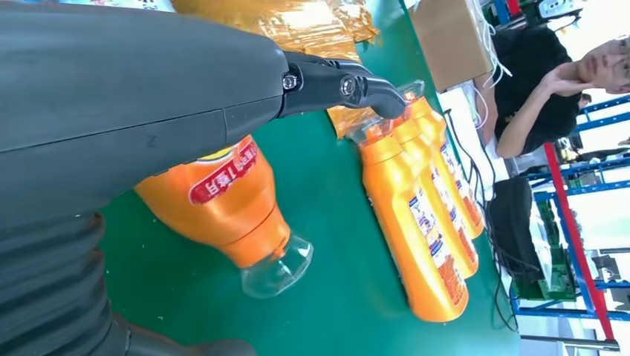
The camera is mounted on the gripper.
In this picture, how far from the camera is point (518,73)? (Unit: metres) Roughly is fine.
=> 1.14 metres
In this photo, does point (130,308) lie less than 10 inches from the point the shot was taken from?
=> Yes
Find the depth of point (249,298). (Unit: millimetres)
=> 273 millimetres
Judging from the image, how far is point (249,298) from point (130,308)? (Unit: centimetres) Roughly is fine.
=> 9 centimetres
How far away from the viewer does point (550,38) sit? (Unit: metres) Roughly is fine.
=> 1.12 metres
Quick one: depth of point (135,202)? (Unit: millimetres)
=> 222 millimetres
